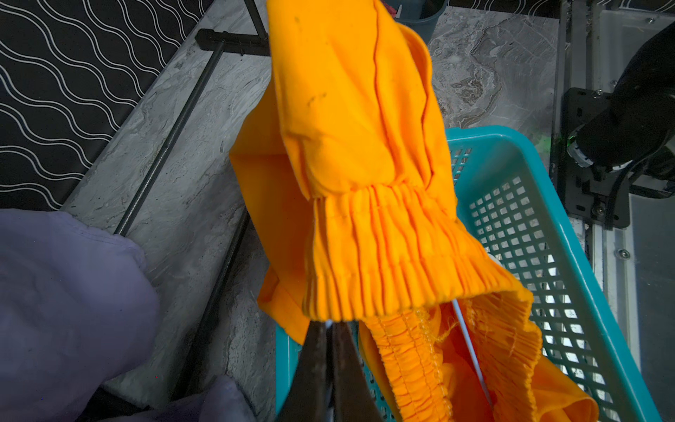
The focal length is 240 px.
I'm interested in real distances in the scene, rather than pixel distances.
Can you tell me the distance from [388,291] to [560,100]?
1.575ft

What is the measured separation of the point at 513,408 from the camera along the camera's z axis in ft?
0.53

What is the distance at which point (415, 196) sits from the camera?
9.9cm

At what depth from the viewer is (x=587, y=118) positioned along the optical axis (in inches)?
13.55

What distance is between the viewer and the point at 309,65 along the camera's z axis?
0.299ft

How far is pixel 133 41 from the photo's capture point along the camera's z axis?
46.1cm

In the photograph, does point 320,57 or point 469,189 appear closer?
point 320,57

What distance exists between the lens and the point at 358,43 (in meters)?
0.10

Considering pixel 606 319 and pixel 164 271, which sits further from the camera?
pixel 164 271

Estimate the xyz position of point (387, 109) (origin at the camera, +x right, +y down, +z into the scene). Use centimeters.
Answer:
(2.4, -3.8, 10.4)

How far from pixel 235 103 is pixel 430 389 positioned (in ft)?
1.53

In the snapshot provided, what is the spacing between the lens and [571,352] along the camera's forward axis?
0.20m

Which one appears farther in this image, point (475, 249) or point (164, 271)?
point (164, 271)

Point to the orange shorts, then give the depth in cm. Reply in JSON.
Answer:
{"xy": [347, 127], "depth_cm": 9.3}

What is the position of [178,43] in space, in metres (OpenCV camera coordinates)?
(-0.352, -0.335, 0.535)

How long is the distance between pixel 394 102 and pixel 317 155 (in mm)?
46

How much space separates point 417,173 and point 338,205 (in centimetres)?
4.3

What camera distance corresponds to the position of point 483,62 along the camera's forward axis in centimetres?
40.9
